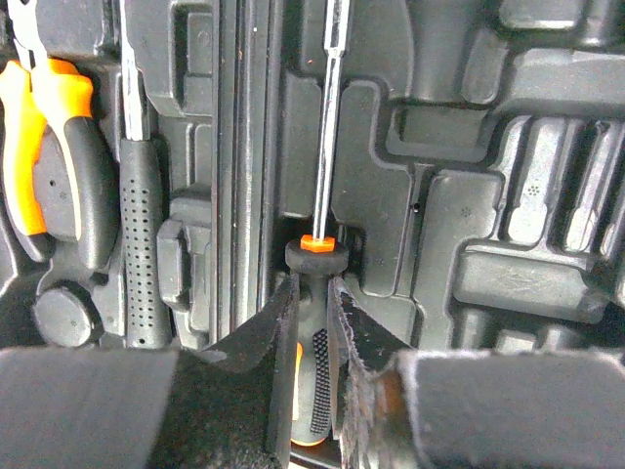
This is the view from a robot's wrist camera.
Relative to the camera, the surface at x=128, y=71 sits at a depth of 14 cm.
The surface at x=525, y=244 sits 13 cm from the camera.
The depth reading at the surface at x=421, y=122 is 12 cm.
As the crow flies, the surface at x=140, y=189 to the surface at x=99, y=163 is 2 cm.
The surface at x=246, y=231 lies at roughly 14 cm from the camera.
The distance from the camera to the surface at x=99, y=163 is 16 cm.
